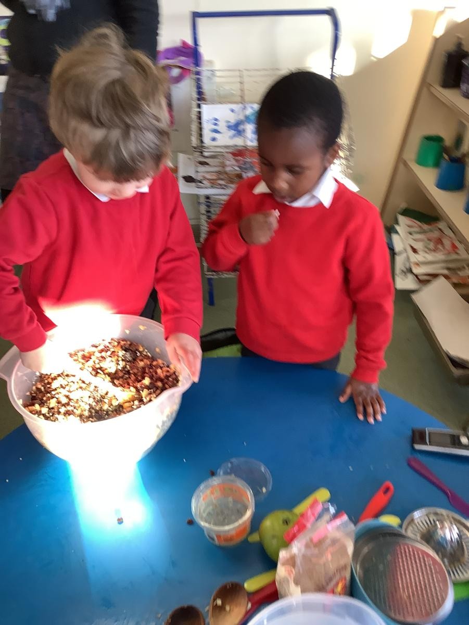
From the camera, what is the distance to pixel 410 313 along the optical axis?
7.35ft

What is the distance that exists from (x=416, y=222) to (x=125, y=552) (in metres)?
2.35

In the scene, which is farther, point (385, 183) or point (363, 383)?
point (385, 183)

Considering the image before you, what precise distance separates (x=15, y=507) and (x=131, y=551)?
207mm

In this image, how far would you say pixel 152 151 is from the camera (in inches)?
29.3

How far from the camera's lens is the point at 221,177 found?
75.8 inches

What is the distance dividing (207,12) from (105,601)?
6.60 feet

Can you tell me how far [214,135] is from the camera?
1948 mm

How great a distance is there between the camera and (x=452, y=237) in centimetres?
244

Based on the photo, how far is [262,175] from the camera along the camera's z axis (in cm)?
92

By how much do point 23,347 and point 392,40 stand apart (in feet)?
7.23

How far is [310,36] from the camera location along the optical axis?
2125mm

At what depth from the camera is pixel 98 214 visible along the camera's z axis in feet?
2.91

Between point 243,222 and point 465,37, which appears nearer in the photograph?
point 243,222

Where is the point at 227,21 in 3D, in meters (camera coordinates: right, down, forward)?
(-0.03, -1.25, 2.05)

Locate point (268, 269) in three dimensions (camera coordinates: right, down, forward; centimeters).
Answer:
(7, -9, 105)

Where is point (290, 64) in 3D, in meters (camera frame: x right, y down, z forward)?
(0.26, -1.14, 2.20)

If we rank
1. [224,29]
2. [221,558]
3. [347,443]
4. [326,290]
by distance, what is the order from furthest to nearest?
[224,29], [326,290], [347,443], [221,558]

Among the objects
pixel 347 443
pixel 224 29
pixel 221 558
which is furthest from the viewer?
pixel 224 29

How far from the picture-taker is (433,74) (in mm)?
2264

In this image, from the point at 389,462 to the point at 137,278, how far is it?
60 cm

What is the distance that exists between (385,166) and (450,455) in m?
2.13

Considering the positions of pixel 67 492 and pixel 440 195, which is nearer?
pixel 67 492
